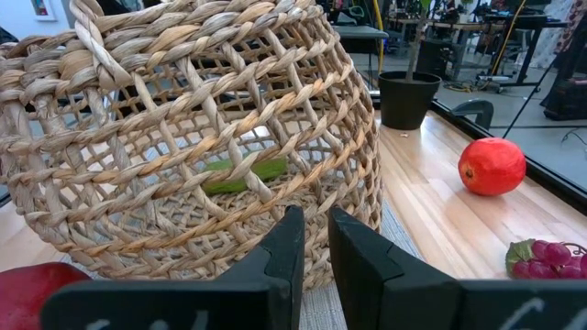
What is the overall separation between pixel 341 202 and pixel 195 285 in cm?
14.0

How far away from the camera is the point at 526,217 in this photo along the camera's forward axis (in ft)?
1.15

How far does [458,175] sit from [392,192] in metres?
0.12

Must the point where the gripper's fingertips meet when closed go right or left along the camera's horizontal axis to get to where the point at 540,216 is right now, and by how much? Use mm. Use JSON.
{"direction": "right", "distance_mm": 287}

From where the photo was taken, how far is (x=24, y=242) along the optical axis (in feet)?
1.00

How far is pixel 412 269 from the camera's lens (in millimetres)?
62

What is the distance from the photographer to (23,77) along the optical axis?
124 millimetres

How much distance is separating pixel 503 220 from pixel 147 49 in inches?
15.60

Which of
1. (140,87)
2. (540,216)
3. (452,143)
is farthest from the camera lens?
(452,143)

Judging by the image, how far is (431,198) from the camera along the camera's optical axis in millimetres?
383

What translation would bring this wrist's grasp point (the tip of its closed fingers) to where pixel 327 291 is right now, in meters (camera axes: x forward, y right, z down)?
(0.146, 0.021, 0.090)

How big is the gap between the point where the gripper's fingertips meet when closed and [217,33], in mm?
85

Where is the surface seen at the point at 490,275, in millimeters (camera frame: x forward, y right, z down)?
(273, 184, 102)

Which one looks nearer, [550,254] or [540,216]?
[550,254]

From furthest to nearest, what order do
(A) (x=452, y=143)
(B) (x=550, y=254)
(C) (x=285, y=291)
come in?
(A) (x=452, y=143), (B) (x=550, y=254), (C) (x=285, y=291)

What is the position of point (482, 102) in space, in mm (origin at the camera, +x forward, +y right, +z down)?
(623, 405, -133)

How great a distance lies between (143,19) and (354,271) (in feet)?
0.42

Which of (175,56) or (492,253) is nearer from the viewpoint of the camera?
(175,56)

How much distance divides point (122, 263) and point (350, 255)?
12.0 centimetres

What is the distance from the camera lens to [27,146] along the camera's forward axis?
12.4cm

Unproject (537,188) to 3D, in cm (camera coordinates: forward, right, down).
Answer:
(40.8, 34.1, 3.2)

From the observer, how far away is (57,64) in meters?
0.12

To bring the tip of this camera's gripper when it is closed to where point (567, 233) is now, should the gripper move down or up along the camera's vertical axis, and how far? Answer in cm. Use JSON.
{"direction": "down", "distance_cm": 5.7}

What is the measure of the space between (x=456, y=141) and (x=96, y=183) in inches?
22.73

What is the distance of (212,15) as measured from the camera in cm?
12.9

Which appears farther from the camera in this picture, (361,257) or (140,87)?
(140,87)

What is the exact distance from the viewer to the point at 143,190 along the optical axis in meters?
0.12
